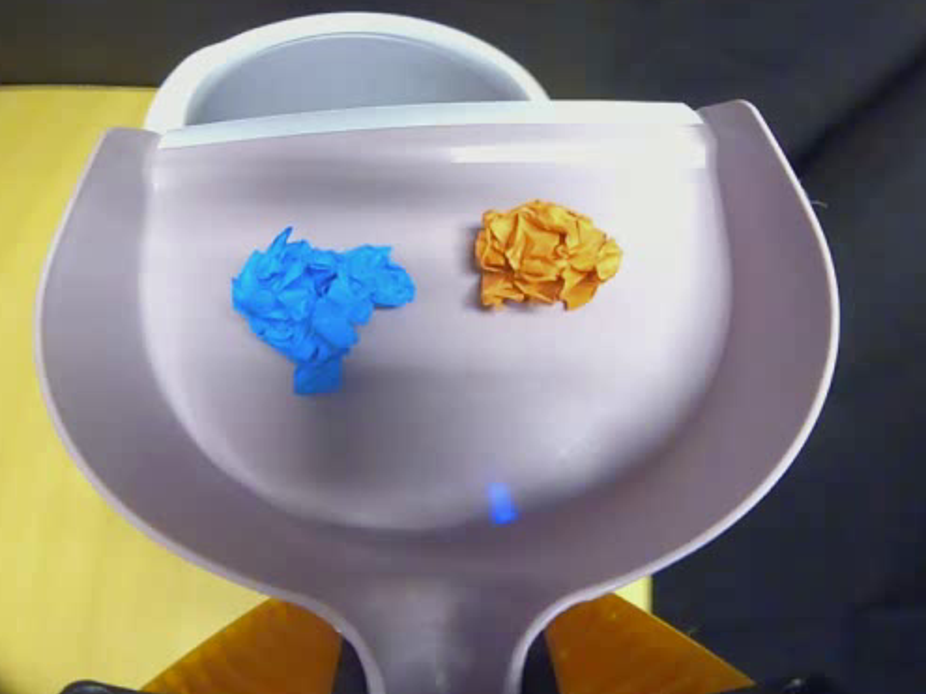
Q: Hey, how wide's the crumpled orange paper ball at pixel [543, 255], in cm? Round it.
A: Roughly 4 centimeters
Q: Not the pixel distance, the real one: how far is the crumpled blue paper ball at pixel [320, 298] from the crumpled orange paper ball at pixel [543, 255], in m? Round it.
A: Roughly 0.07 meters
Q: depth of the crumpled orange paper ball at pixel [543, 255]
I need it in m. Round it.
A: Roughly 0.17 meters
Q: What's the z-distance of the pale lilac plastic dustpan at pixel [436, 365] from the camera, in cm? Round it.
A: Roughly 17 centimeters
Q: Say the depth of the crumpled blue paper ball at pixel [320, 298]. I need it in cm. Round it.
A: Roughly 17 centimeters
